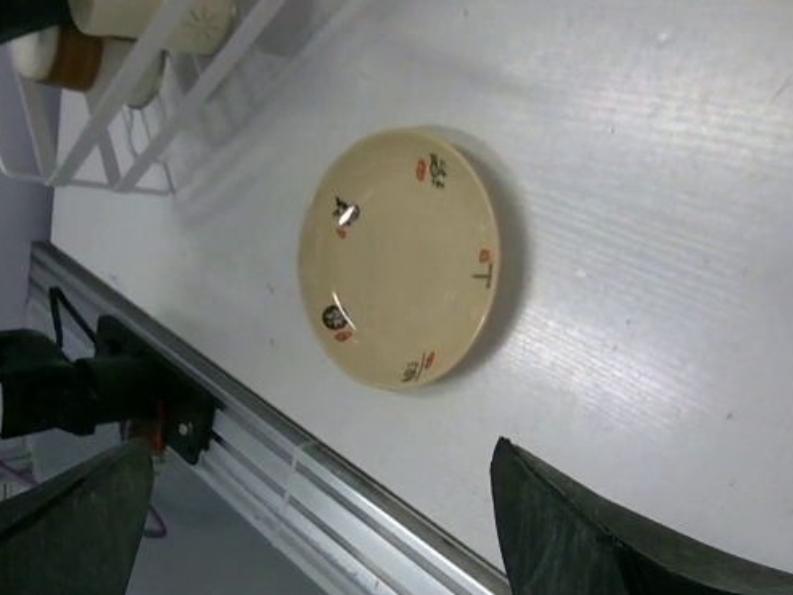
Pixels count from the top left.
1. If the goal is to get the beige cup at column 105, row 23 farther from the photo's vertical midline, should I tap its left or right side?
Right
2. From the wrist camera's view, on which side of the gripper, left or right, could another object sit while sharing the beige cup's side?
Left
